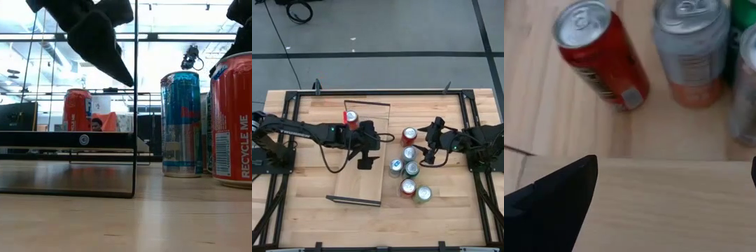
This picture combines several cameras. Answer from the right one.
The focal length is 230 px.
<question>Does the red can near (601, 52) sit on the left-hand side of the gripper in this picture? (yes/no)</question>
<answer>yes</answer>
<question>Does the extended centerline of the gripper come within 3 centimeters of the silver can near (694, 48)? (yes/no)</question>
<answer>no</answer>
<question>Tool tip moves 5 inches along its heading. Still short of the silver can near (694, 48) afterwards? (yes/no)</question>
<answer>no</answer>
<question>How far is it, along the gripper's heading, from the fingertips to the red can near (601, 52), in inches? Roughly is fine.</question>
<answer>4 inches</answer>
